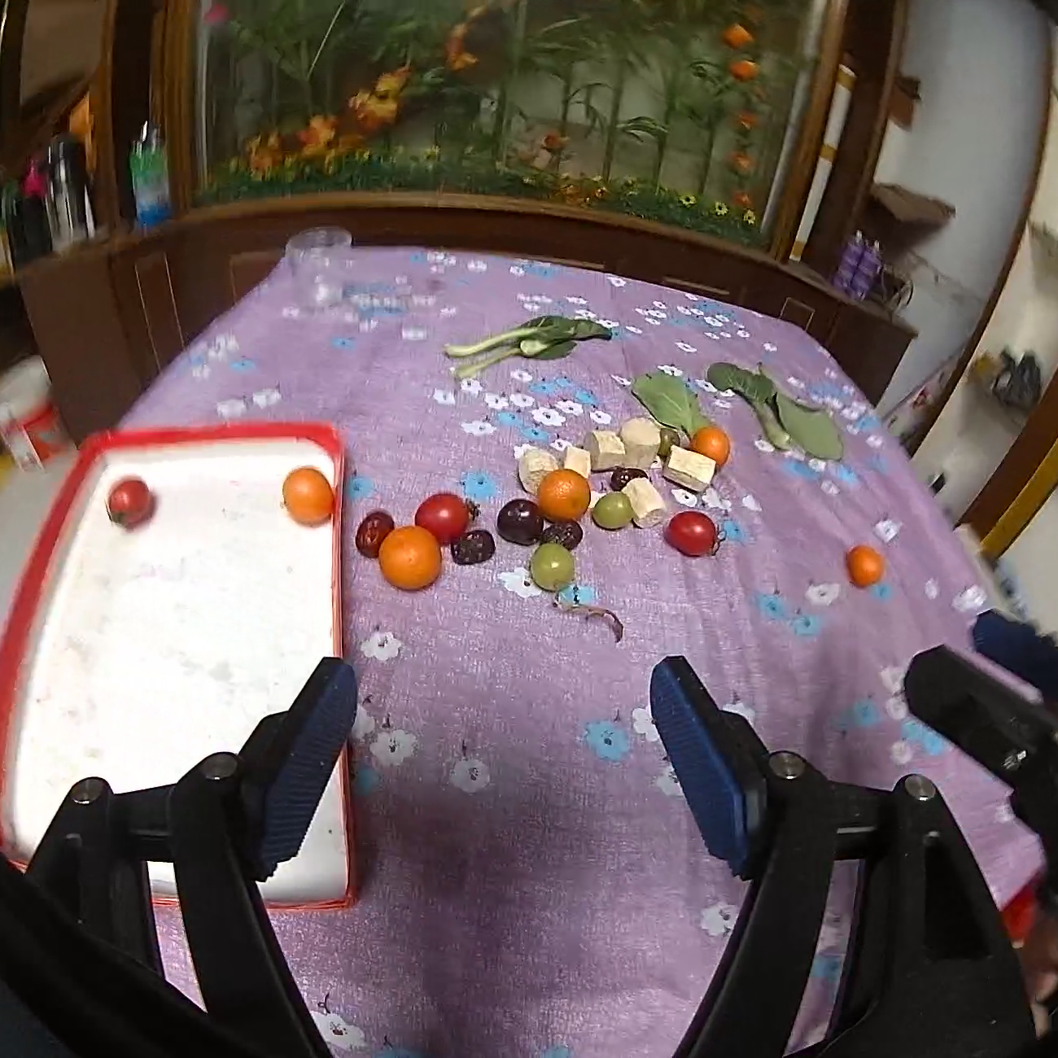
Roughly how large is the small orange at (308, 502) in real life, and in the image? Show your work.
Physical size ≈ 3.6 cm
Endpoints: (308, 466), (308, 525)
Size in the image = 525 - 466 = 59 px
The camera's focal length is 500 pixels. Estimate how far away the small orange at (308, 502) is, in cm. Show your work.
Depth = focal length * physical size / size in the image = 500 * 3.6 / 59 = 30.5 cm
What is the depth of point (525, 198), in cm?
116.0
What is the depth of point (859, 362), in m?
1.33
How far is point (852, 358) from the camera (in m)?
1.32
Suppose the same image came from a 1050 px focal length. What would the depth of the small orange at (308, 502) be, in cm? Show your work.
Depth = focal length * physical size / size in the image = 1050 * 3.6 / 59 = 64.1 cm
